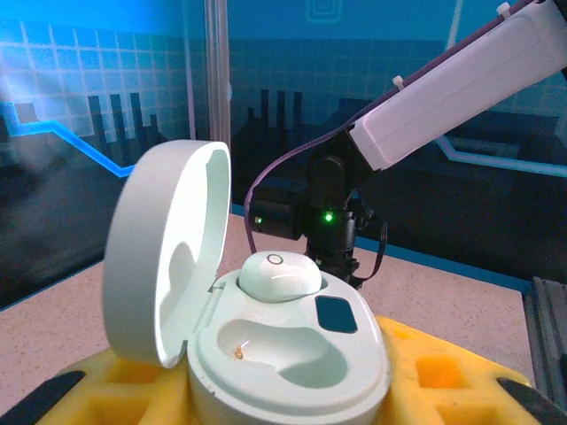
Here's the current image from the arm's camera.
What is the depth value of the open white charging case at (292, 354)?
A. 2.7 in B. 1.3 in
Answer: A. 2.7 in
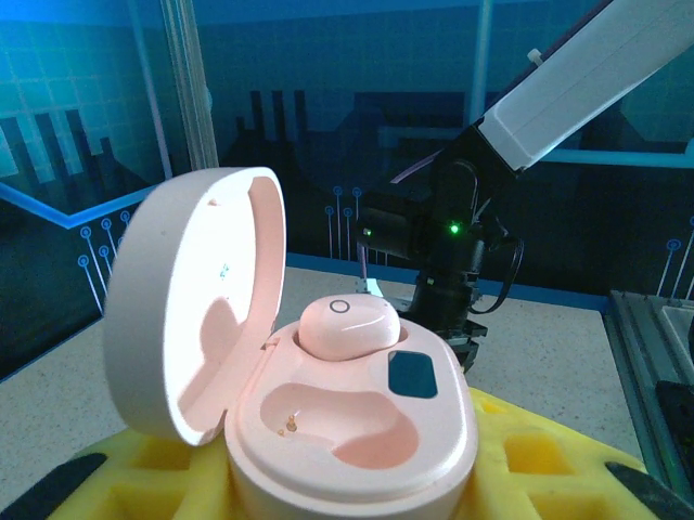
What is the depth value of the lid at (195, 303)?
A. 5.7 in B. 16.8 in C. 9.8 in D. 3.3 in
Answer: D. 3.3 in
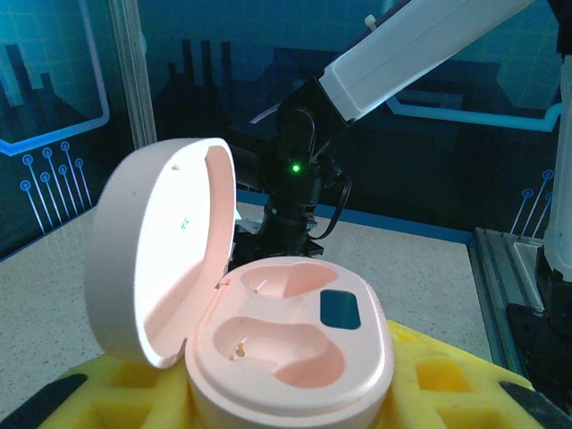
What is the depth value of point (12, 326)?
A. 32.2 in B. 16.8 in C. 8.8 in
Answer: B. 16.8 in
